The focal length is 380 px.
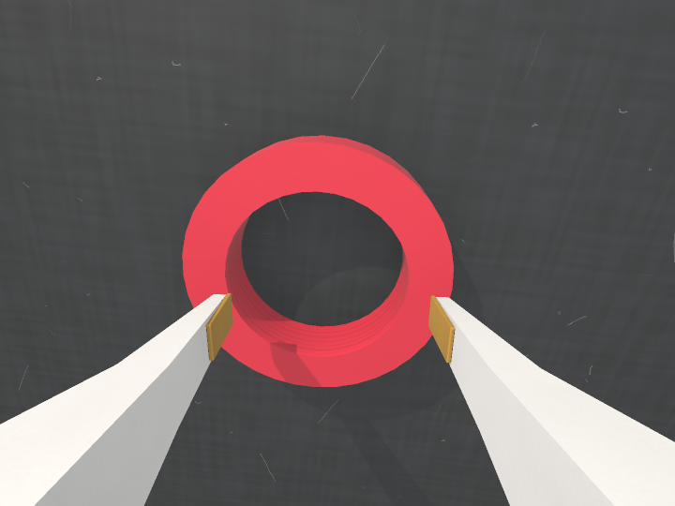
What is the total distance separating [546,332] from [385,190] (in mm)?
117

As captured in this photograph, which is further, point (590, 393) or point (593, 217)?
point (590, 393)

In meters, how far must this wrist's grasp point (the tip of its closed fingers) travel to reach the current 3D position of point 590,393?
0.157

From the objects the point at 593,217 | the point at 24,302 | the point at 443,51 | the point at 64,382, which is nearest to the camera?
the point at 443,51

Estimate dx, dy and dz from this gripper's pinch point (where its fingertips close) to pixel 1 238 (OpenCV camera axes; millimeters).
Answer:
(-159, -29, 36)

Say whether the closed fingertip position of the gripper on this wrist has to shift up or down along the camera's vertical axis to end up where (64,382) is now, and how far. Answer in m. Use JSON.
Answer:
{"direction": "down", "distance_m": 0.052}

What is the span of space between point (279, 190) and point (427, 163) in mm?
63

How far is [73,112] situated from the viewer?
0.158m

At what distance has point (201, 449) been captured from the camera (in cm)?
23.3

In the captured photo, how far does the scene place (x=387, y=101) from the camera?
15.0cm

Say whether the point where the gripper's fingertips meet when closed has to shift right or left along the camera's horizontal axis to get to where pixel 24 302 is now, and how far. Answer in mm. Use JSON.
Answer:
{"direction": "left", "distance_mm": 160}

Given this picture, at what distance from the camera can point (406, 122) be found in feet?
0.503

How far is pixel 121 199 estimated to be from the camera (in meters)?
0.172

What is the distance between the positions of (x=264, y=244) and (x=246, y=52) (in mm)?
80

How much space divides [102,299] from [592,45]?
0.242 metres

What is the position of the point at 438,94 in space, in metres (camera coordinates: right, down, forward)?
(0.039, -0.062, 0.149)

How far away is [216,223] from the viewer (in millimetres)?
149

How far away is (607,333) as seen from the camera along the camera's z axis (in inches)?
7.37

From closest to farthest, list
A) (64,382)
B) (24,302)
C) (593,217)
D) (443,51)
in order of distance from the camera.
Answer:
(443,51) < (593,217) < (24,302) < (64,382)

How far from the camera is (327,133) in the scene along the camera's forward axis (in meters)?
0.156

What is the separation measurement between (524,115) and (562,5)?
0.123 feet

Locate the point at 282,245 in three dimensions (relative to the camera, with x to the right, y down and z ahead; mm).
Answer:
(-26, -3, 177)

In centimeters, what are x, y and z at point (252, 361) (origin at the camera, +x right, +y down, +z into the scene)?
(-3.9, 5.0, 17.4)

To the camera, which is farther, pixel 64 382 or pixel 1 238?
pixel 64 382

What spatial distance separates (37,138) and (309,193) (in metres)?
0.119

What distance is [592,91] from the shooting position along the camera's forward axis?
0.478ft
